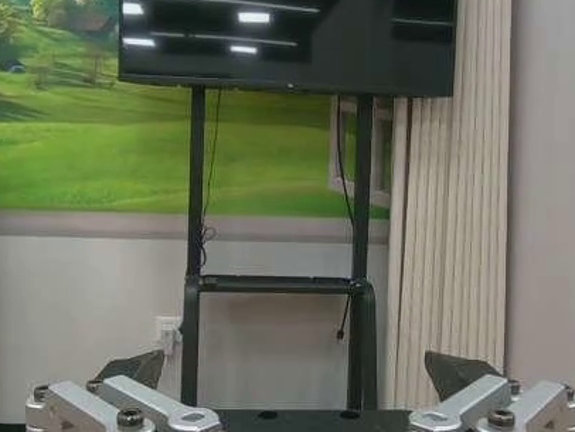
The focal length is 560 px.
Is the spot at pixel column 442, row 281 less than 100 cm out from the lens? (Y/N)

N

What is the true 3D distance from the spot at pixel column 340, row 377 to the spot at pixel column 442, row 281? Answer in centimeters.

Approximately 47.7 cm.

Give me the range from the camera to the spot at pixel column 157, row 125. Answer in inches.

Close to 70.6 in.

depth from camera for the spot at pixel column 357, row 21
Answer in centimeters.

Close to 158.3 cm.

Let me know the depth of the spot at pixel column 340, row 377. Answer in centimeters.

Estimated at 186.7 cm.

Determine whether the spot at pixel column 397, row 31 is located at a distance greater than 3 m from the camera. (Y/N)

N

